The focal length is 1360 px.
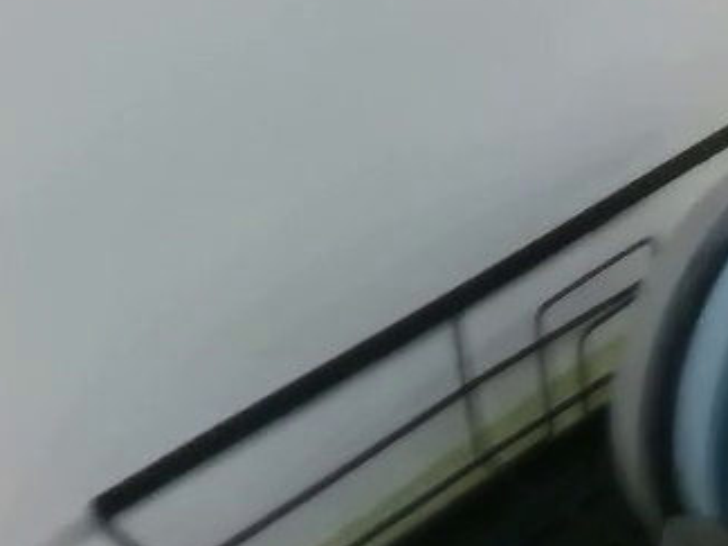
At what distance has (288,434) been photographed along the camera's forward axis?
0.623 m

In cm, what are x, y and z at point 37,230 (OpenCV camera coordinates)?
(-11.8, -1.6, 48.6)

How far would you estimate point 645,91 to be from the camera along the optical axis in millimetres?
710

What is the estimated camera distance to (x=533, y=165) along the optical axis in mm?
670

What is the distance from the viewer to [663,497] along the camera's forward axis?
1.678 ft

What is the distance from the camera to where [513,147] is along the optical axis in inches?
25.79

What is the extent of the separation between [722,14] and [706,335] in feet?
0.926

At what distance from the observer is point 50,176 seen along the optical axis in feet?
1.579

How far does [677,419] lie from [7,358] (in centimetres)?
24.4

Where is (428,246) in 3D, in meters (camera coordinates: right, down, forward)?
(0.030, -0.013, 0.638)

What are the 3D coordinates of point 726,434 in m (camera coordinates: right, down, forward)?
(0.125, 0.056, 0.490)

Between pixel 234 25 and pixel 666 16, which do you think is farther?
pixel 666 16

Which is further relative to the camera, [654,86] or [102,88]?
[654,86]

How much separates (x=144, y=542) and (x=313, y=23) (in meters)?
0.232

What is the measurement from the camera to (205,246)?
544mm

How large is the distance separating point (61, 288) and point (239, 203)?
8.5 cm

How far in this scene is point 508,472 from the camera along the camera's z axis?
697mm

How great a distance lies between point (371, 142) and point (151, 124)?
0.118m

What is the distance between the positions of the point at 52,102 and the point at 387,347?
8.89 inches

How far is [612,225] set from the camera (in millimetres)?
728

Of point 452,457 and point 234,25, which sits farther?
point 452,457
